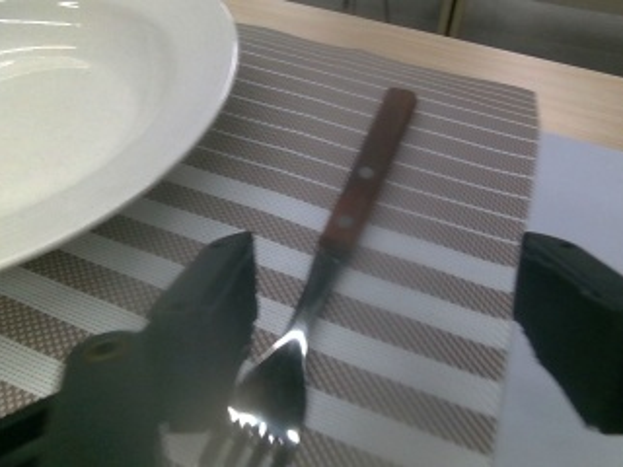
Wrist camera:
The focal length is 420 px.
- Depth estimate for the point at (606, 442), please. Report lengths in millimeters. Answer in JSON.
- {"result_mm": 115}
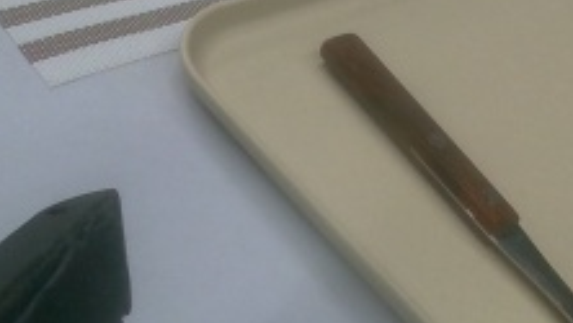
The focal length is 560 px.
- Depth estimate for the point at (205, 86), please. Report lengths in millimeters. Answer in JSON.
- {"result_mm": 189}
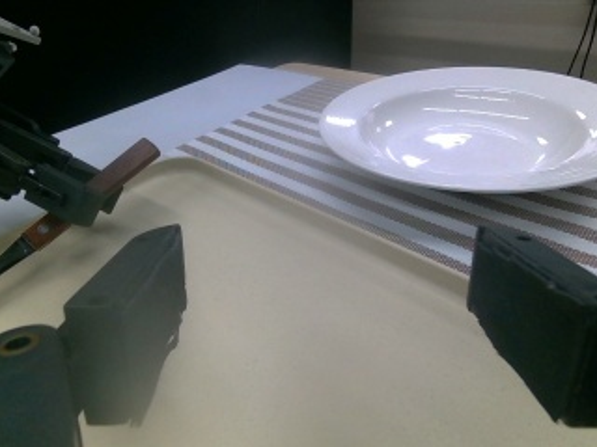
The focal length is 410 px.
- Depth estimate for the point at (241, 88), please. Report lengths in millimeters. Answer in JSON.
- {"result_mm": 511}
